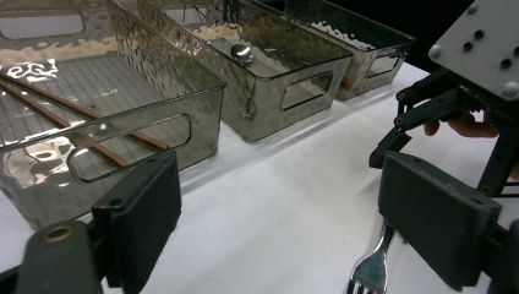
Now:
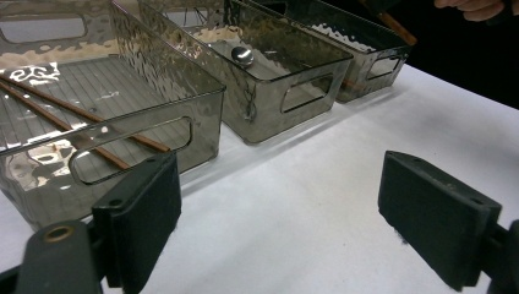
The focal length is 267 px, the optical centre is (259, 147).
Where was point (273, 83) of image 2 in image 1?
[273, 81]
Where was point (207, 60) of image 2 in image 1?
[206, 57]
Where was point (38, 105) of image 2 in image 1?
[36, 103]
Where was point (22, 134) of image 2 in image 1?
[20, 131]
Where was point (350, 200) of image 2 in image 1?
[350, 198]
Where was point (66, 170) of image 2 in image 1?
[64, 168]
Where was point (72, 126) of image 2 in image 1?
[71, 124]
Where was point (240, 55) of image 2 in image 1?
[239, 53]
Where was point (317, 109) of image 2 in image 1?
[317, 107]
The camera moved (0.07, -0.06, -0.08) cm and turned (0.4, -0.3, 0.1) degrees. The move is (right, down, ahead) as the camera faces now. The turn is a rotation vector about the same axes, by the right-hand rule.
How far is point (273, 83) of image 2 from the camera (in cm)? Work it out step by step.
In image 1: (273, 81)
Lens distortion: small
Without the rotation = (273, 81) rotated by (-0.4, 0.3, -0.1) degrees = (274, 83)
Disparity in x = 274 - 273 = 1 px, too small to triangulate
Estimated depth ≈ 23.7 cm
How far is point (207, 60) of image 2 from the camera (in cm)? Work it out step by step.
In image 1: (206, 57)
Lens distortion: small
Without the rotation = (206, 57) rotated by (-0.4, 0.3, -0.1) degrees = (207, 59)
Disparity in y = 59 - 60 = -1 px, too small to triangulate
Estimated depth ≈ 27.8 cm
